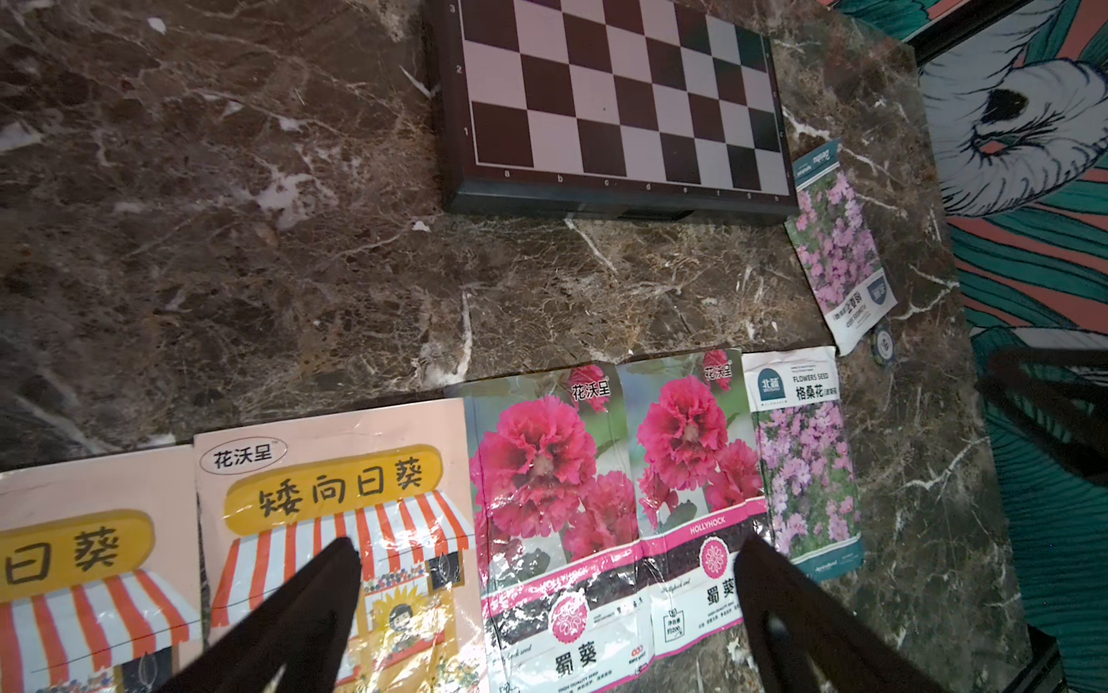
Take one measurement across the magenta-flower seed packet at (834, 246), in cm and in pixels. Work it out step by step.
Physical span: about 17.0 cm
Edge pixels: (803, 156), (865, 333)
Apparent span = sqrt((865 - 803)^2 + (333 - 156)^2) = 188 px
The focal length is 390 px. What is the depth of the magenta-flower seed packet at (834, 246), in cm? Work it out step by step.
Depth = focal length * physical span / apparent span = 390 * 17.0 / 188 = 35.3 cm
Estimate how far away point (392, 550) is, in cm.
18.5
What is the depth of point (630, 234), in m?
0.273
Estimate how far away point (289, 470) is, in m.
0.174
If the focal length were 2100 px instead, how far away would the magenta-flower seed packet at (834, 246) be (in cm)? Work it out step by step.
Depth = focal length * physical span / apparent span = 2100 * 17.0 / 188 = 189.9 cm
